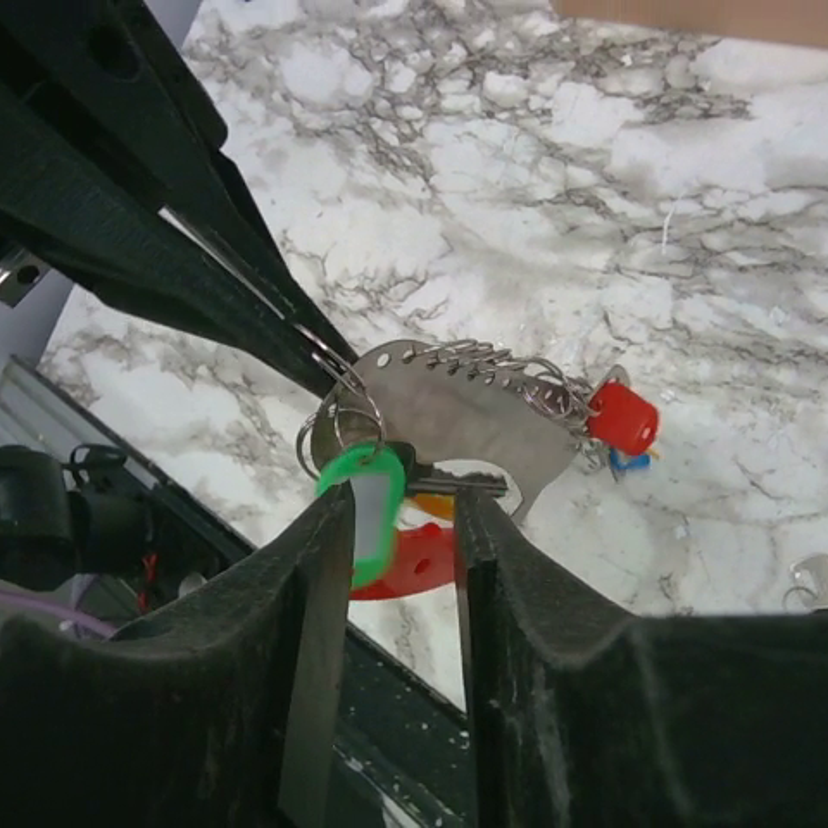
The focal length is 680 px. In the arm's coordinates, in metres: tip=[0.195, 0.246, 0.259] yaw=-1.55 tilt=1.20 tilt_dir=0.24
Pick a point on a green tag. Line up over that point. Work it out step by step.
Green tag: at (371, 466)
Spot straight below the gripper: (650, 555)
Offset right in the picture ≈ -0.017 m
Offset up in the picture ≈ 0.011 m
Picture right, in the arm's axes = (cos(yaw), sin(yaw)) = (cos(-1.55), sin(-1.55)) = (0.021, -1.000)
Picture up, in the arm's axes = (-sin(yaw), cos(yaw)) = (1.000, 0.021)
Move = offset right × picture right + offset up × picture up = -0.017 × (0.021, -1.000) + 0.011 × (1.000, 0.021) = (0.011, 0.017) m
New position = tip + move = (0.195, 0.246) + (0.011, 0.017) = (0.206, 0.263) m
Length of the move = √(0.011² + 0.017²) = 0.02025 m
Already lined up (within 0.02 m)? 0.02025 ≥ 0.02, so no
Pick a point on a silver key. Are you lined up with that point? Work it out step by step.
Silver key: at (823, 578)
Spot straight below the gripper: (650, 555)
Offset right in the picture ≈ 0.079 m
Offset up in the picture ≈ -0.015 m
Picture right, in the arm's axes = (cos(yaw), sin(yaw)) = (cos(-1.55), sin(-1.55)) = (0.021, -1.000)
Picture up, in the arm's axes = (-sin(yaw), cos(yaw)) = (1.000, 0.021)
Move = offset right × picture right + offset up × picture up = 0.079 × (0.021, -1.000) + (-0.015) × (1.000, 0.021) = (-0.013, -0.079) m
New position = tip + move = (0.195, 0.246) + (-0.013, -0.079) = (0.182, 0.167) m
Length of the move = √((-0.013)² + (-0.079)²) = 0.080 m
Lined up (within 0.02 m)? 0.080 ≥ 0.02, so no
